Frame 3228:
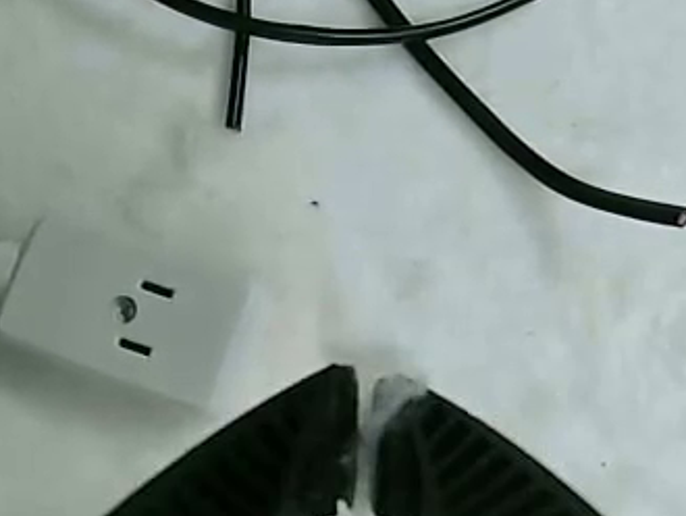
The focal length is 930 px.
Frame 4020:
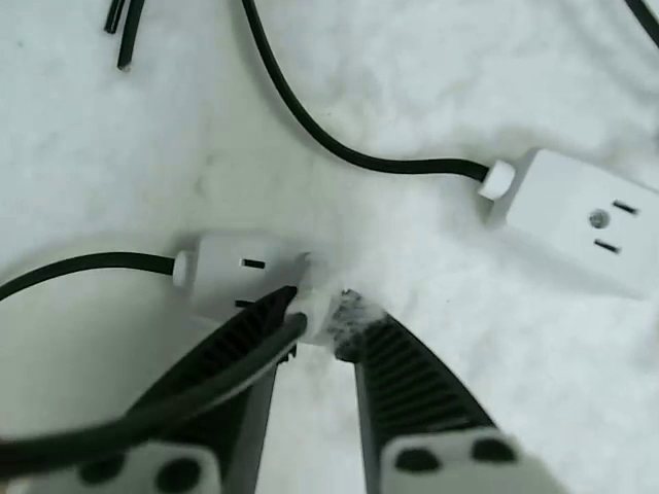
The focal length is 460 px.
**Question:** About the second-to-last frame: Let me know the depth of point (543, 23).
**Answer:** 21.6 centimetres

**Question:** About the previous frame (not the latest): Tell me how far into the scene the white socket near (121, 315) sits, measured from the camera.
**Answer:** 18.8 centimetres

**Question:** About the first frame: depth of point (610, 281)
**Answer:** 20.3 centimetres

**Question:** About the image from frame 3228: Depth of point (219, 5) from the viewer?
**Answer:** 21.9 centimetres

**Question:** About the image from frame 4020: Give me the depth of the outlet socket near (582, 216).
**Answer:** 12.3 centimetres

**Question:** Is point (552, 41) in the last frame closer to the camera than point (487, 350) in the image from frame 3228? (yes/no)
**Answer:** Yes

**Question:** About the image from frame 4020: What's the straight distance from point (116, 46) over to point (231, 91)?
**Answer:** 4.0 centimetres

